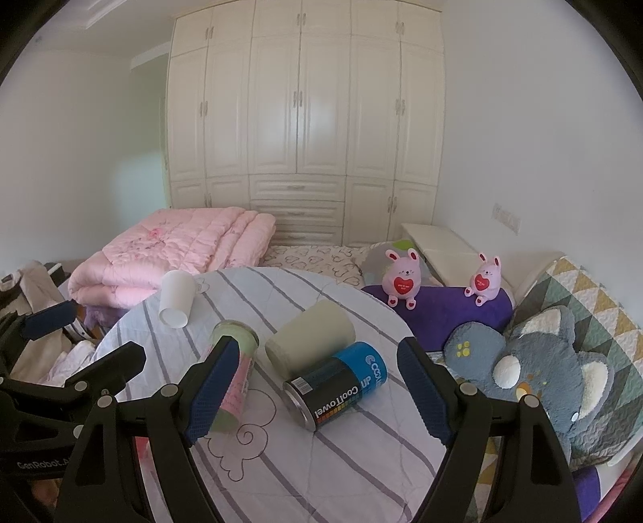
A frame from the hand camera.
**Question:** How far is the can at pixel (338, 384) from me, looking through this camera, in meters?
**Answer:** 0.238

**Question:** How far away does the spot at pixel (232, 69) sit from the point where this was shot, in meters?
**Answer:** 1.412

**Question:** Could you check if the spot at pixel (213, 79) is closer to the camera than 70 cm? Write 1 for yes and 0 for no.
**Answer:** 0

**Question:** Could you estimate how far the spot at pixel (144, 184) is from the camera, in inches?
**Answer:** 93.6

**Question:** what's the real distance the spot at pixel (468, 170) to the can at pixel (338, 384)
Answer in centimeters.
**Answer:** 170.0

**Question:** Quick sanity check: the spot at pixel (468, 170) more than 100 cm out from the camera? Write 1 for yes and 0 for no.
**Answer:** 1

